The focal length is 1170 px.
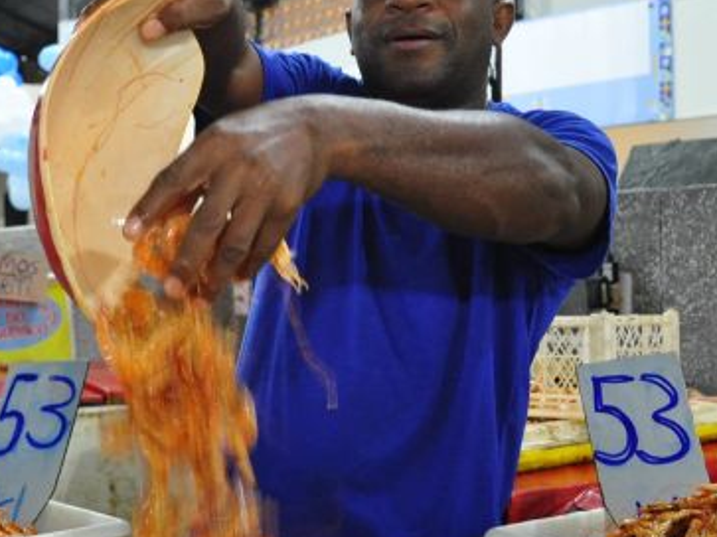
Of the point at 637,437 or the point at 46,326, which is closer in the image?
the point at 637,437

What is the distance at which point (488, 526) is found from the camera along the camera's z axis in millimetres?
1548

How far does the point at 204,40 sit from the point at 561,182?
1.61ft

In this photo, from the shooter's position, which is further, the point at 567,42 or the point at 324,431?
the point at 567,42

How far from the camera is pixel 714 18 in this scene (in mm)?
8706

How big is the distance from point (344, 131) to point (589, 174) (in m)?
0.37

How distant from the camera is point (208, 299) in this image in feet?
3.07

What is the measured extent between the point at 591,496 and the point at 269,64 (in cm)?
98

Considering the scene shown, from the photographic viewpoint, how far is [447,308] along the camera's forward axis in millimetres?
1501

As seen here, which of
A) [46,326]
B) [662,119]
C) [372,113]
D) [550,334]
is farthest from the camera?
[662,119]

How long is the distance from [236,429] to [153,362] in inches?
4.7

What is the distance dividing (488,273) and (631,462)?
0.94 ft

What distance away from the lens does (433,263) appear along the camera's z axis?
150 cm

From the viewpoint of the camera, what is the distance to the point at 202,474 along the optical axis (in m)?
1.02

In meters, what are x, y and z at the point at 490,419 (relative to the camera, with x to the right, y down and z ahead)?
(0.17, 0.19, 1.51)

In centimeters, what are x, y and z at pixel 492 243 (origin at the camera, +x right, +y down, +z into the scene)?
(17, -3, 149)

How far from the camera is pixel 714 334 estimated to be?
10.9 ft

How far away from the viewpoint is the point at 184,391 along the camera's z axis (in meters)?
1.01

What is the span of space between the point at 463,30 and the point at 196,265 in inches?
29.9

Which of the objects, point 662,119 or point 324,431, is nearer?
point 324,431

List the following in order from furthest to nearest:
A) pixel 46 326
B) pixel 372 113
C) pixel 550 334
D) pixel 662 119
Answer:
pixel 662 119
pixel 46 326
pixel 550 334
pixel 372 113

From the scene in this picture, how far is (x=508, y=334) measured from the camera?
60.2 inches

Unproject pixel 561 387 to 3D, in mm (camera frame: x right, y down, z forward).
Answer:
(483, 285, 2838)
